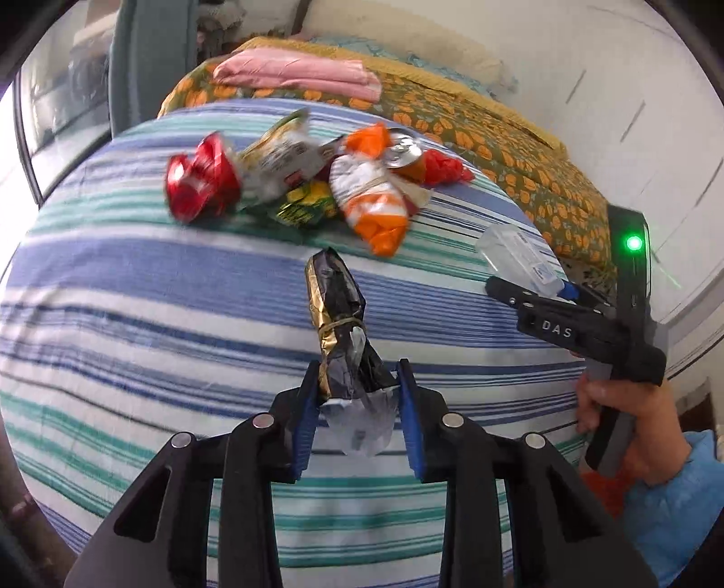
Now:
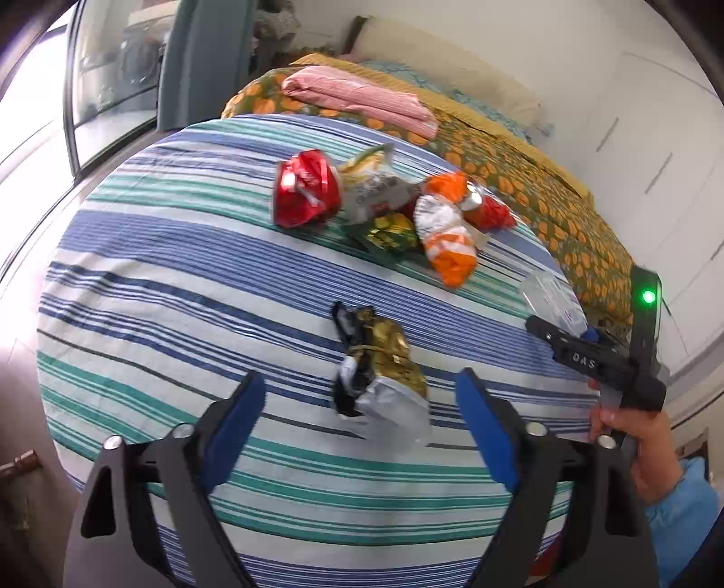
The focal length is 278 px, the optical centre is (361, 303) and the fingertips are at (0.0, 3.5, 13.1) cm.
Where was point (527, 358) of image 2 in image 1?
[488, 330]
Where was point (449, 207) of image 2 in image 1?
[368, 164]
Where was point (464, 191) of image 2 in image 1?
[386, 144]
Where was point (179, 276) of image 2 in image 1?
[92, 295]
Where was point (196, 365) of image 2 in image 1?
[104, 382]
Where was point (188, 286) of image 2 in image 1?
[97, 304]
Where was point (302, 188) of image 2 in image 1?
[190, 176]
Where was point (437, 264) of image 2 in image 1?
[360, 231]
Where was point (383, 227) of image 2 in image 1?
[296, 200]
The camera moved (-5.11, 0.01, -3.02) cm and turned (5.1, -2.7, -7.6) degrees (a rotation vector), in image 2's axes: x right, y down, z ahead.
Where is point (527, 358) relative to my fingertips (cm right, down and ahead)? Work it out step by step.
Same point in image 1: (488, 330)
Lens distortion: too large to triangulate
Depth ≈ 22.4 cm
Right of the camera ≈ 15.7 cm
Down from the camera ≈ 5.3 cm
Offset = (right, down, depth) - fingertips = (15.7, 5.3, 22.4) - (0.0, 3.5, 13.1) = (15.7, 1.8, 9.3) cm
Between the fingers? no
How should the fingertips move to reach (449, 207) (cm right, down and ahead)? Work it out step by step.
Same point in image 1: (368, 164)
Lens distortion: too large to triangulate
Depth ≈ 22.9 cm
Right of the camera ≈ 7.9 cm
Down from the camera ≈ -8.6 cm
Offset = (right, down, depth) - fingertips = (7.9, -8.6, 22.9) - (0.0, 3.5, 13.1) = (7.9, -12.1, 9.8) cm
Between the fingers? no
